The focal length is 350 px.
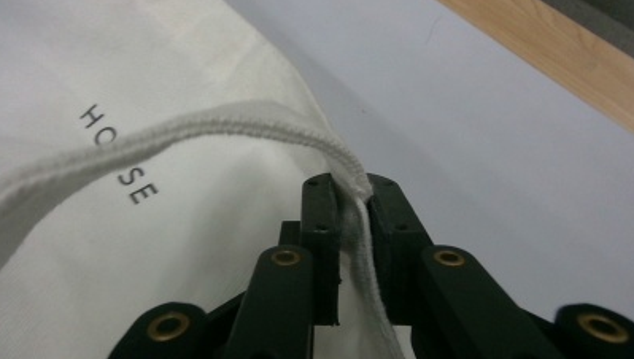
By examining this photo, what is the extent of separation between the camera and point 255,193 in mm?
174

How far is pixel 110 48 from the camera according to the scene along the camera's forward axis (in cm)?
20.4

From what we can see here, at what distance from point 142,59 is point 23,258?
0.119 m

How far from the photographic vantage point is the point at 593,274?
18.2 centimetres

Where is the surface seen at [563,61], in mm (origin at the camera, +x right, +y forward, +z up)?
(192, 266, 92)

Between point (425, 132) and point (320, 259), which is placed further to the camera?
point (425, 132)

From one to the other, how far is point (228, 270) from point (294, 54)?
5.61 inches

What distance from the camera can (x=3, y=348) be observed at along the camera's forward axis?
13.1 centimetres

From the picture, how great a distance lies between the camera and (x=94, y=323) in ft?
0.477

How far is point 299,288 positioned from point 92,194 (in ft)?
0.499

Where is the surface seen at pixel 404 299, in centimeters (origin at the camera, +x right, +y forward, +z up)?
(2.0, 7.8, -2.7)

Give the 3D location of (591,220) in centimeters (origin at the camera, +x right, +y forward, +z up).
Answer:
(15.7, 19.4, -2.3)

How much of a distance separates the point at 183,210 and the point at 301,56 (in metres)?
0.124

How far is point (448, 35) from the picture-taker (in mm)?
242

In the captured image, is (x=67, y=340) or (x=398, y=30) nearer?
(x=67, y=340)

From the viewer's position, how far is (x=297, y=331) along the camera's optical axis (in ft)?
0.168

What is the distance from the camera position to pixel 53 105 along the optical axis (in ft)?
0.625

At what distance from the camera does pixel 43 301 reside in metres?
0.145

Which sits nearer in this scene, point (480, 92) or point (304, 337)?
point (304, 337)

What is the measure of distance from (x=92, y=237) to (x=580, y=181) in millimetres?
267

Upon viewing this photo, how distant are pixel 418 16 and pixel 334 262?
0.748ft

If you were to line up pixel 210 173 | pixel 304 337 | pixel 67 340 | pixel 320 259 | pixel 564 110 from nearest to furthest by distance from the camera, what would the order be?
pixel 304 337
pixel 320 259
pixel 67 340
pixel 210 173
pixel 564 110

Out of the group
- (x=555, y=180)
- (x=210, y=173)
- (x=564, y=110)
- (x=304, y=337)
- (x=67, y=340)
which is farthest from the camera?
(x=564, y=110)
